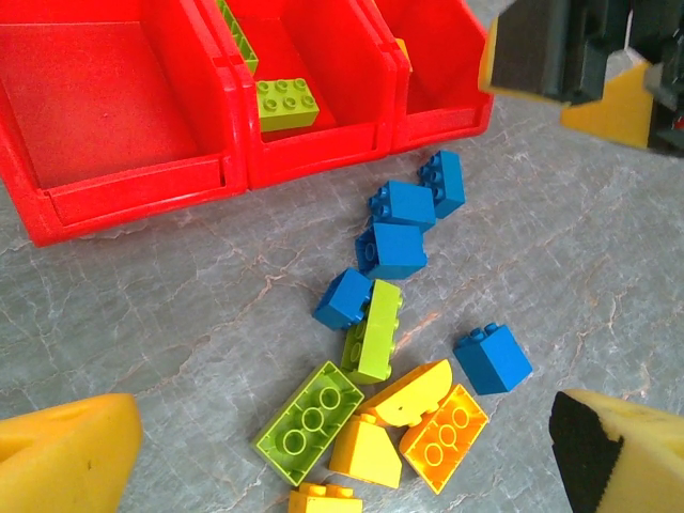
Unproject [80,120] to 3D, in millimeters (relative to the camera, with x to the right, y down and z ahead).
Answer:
(-166, -89, 271)

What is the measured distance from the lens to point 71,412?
3.29 inches

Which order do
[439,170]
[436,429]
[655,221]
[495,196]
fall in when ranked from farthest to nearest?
[655,221], [495,196], [439,170], [436,429]

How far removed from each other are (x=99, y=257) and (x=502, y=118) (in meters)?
0.415

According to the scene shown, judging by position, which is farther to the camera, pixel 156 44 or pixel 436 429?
pixel 156 44

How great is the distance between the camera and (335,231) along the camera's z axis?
319 mm

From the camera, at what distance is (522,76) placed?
199 mm

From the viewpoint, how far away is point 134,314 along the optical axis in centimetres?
24.4

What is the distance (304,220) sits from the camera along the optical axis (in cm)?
31.2

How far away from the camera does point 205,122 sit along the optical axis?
0.268 metres

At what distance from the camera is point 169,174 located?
0.773ft

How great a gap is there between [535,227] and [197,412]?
13.69 inches

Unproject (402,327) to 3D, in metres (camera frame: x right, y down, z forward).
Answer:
(0.049, 0.052, 0.311)

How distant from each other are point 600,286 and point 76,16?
0.504 meters

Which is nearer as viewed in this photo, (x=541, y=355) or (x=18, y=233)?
(x=18, y=233)

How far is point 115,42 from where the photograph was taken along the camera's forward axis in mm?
302

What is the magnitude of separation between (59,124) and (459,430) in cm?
32.7

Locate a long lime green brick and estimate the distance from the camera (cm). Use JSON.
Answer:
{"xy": [310, 420], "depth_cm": 24.8}
